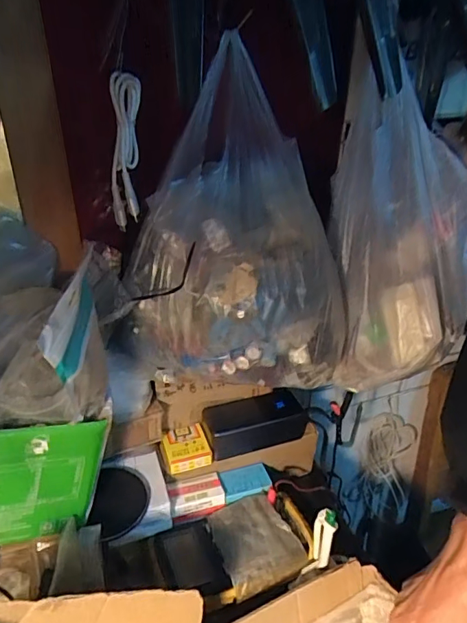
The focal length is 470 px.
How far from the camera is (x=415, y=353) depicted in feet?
1.725

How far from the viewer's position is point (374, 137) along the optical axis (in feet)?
1.658

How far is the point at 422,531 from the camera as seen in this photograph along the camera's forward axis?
38.25 inches

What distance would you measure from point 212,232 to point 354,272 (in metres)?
0.178

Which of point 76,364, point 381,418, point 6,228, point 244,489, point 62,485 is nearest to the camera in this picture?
point 76,364

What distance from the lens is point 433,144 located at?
0.510 meters

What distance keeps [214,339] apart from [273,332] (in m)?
0.058

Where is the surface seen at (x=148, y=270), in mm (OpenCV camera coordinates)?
(-90, -43, 498)

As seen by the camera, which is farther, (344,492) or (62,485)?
(344,492)

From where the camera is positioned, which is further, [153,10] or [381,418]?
[381,418]

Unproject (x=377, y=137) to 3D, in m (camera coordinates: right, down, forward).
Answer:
(0.153, -0.185, 0.502)

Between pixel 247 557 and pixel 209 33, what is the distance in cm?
54.5

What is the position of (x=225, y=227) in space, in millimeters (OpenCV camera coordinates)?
(-8, -81, 457)

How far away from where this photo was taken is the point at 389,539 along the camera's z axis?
0.993 meters

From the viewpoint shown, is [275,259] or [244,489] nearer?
[275,259]

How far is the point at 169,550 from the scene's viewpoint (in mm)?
536

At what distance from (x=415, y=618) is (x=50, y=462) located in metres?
0.324

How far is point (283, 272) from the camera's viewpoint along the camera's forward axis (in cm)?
45.2

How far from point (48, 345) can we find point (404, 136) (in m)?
0.414

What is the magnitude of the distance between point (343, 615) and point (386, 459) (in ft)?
1.657

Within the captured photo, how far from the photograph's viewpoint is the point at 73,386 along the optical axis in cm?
37.9

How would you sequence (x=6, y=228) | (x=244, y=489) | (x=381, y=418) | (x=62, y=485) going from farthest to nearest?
(x=381, y=418) > (x=244, y=489) > (x=6, y=228) > (x=62, y=485)

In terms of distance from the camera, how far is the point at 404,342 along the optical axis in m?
0.530
